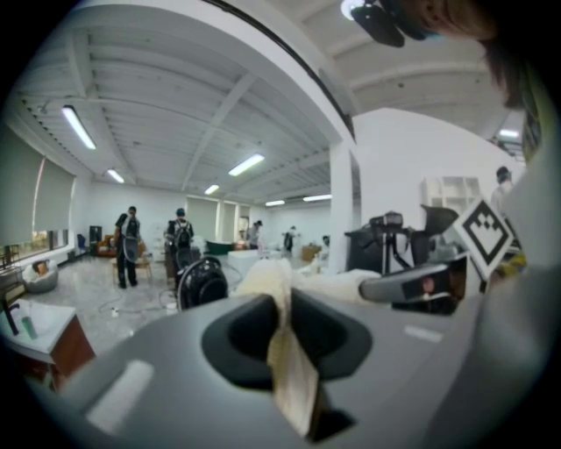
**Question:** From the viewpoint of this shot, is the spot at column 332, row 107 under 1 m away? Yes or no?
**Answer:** no

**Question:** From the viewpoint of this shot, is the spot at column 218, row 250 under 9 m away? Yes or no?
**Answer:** yes

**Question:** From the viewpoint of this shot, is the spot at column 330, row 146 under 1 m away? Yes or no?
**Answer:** no

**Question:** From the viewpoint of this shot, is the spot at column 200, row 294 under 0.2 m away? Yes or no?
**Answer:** no

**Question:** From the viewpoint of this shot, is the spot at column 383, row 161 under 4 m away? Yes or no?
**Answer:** yes

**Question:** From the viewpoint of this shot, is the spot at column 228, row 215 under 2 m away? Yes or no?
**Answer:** no

